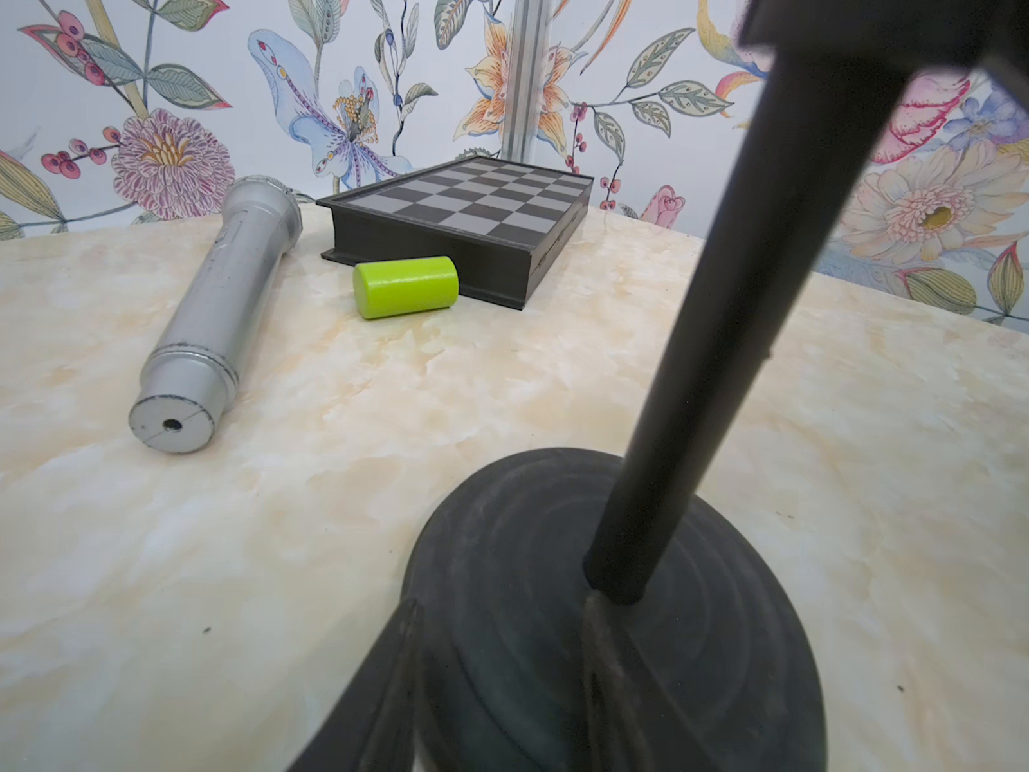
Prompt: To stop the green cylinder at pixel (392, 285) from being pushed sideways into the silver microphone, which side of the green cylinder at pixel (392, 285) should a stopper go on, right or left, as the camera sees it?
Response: Left

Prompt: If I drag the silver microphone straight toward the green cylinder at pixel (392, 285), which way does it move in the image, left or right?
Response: Right

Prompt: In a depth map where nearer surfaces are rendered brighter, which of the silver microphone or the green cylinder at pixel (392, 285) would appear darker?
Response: The green cylinder

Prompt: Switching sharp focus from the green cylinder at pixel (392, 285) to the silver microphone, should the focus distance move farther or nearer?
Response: Nearer

